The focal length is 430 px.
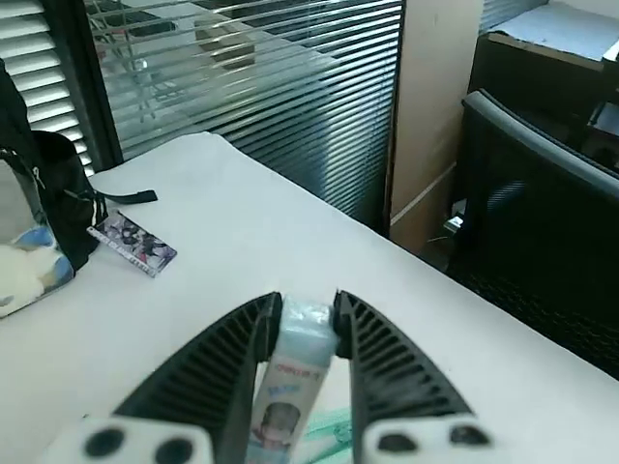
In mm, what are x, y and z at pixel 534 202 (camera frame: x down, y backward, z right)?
(-39, -571, 281)

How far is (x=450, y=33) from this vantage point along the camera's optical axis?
114.0cm

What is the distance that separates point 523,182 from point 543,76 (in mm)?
1076

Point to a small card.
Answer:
(131, 243)

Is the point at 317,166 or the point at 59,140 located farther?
the point at 317,166

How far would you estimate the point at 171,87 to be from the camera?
0.75 meters

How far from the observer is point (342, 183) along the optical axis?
126.0 centimetres

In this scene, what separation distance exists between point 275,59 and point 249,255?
1.567 feet

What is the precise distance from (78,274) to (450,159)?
4.103 feet

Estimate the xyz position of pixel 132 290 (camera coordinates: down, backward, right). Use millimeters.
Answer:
(70, -530, -226)

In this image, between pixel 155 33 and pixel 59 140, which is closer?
pixel 59 140

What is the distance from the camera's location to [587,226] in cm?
52.4

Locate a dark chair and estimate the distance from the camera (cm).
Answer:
[542,193], 54.1 cm

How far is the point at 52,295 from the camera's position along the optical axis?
51.5 cm

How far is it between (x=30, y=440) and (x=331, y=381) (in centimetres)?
28.4

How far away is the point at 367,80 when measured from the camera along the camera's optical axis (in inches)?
44.16

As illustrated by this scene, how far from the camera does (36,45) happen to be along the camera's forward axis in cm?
57.3

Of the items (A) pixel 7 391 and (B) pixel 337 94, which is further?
(B) pixel 337 94

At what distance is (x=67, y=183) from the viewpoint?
49.9 cm

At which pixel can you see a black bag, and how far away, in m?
(48, 185), 0.473 m
